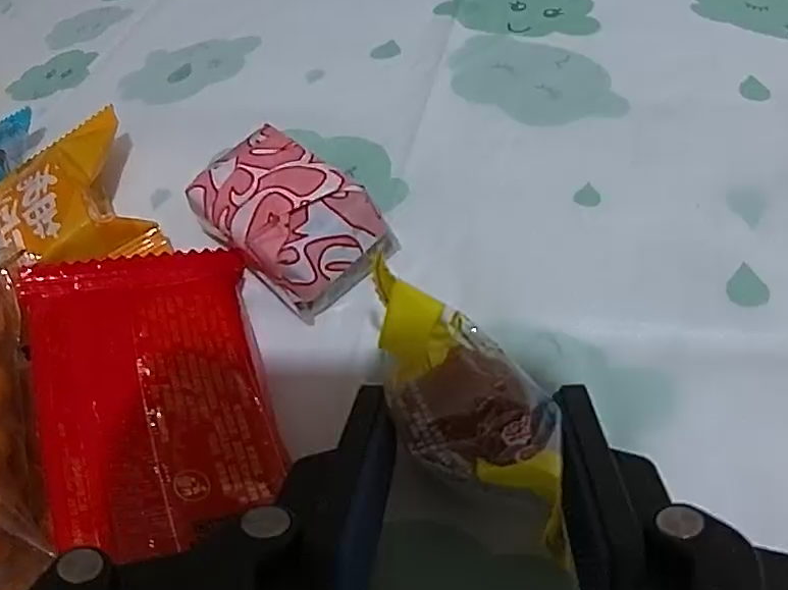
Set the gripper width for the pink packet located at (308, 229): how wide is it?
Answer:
Approx. 31 mm
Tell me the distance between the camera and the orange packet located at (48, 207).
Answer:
Approx. 149 mm
